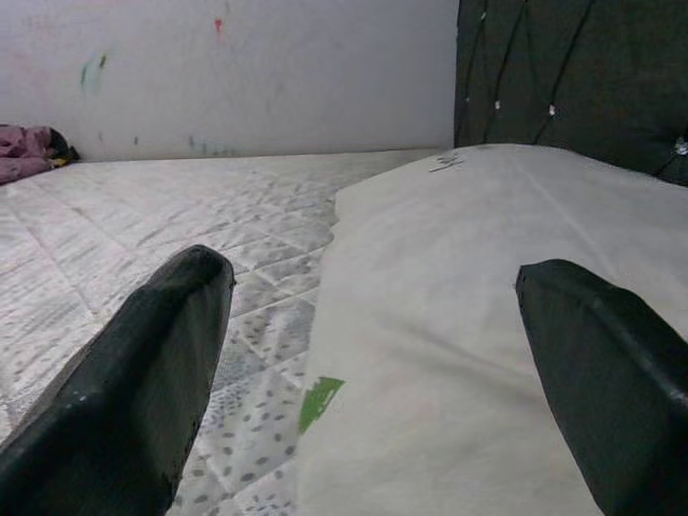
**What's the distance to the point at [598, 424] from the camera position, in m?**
~0.074 m

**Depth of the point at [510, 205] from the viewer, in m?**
~0.317 m

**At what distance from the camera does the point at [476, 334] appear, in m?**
~0.208 m

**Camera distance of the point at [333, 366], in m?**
~0.254 m

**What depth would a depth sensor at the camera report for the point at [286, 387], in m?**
~0.384 m

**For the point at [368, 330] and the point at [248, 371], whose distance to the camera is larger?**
The point at [248, 371]

